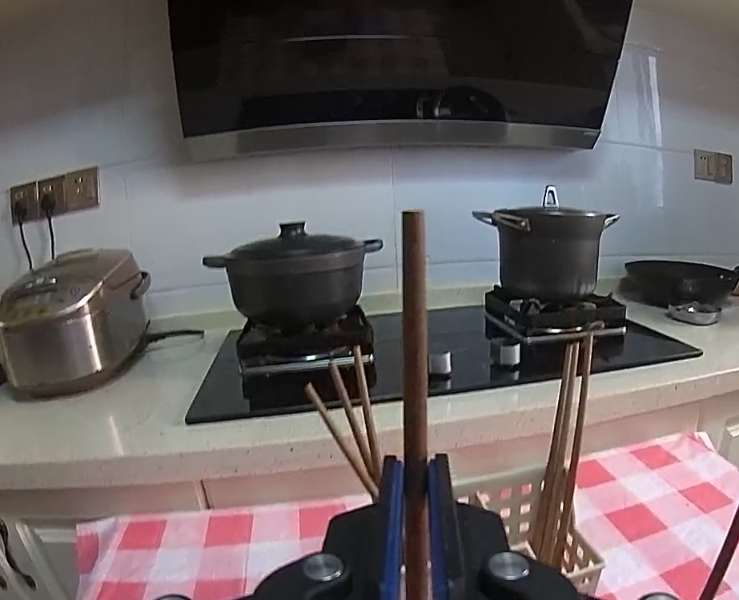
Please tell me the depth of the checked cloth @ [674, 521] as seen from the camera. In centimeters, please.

Estimated at 43.2 cm.

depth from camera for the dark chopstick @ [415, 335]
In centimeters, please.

Roughly 12.8 cm.

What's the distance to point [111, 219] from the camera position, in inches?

It's 40.2 in away.

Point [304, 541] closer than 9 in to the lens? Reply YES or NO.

NO

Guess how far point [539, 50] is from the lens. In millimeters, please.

Looks like 881 mm.

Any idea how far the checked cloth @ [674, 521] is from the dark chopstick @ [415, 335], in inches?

Roughly 19.8 in.

